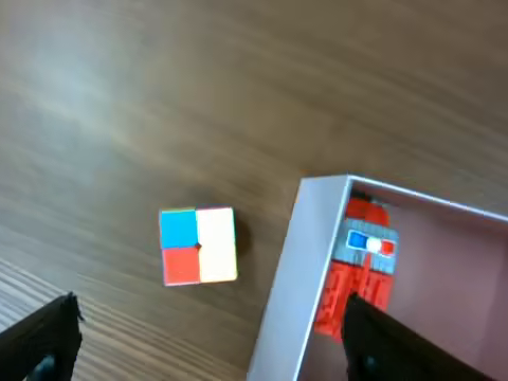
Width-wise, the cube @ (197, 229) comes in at 5 cm.
